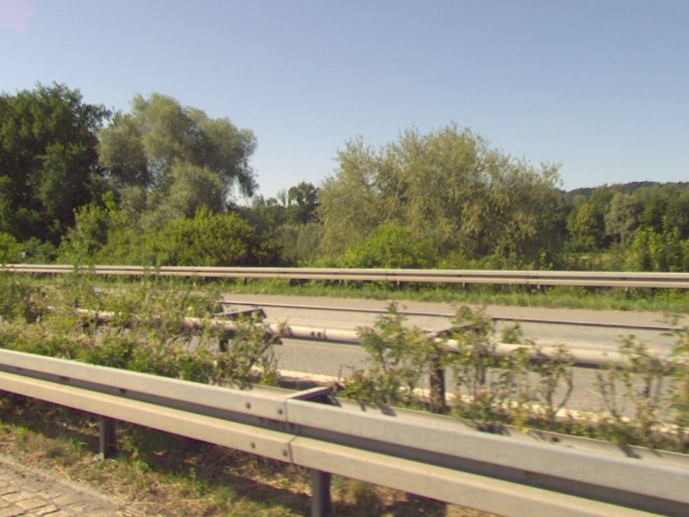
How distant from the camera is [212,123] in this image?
190ft

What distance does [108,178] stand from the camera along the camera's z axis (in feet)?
180

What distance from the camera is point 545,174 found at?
3367 centimetres

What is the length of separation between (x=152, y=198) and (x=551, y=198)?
30210mm

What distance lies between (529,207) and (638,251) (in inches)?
505

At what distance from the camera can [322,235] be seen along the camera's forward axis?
133 feet

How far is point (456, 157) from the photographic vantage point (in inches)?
1394

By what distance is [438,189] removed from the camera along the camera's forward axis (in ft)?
117

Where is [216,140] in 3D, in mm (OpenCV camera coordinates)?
(-10041, -8934, 57672)

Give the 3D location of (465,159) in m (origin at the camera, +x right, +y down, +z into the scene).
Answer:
(5.62, -4.52, 34.80)

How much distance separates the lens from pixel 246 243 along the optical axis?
104 ft

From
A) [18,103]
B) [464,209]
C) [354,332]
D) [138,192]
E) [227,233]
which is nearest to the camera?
[354,332]

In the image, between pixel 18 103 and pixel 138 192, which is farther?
pixel 18 103

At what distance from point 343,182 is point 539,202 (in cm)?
956

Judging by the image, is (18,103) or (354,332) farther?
(18,103)

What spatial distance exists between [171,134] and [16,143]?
471 inches

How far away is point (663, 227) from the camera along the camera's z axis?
73.0ft

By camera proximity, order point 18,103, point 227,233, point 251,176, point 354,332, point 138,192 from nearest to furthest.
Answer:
point 354,332, point 227,233, point 138,192, point 18,103, point 251,176

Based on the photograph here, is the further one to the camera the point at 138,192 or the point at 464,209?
the point at 138,192

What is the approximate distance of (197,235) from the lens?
3246 cm

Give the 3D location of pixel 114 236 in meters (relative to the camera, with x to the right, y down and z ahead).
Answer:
(-11.89, -1.12, 37.88)

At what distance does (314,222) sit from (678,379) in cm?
3695

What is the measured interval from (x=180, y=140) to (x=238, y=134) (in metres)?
8.07
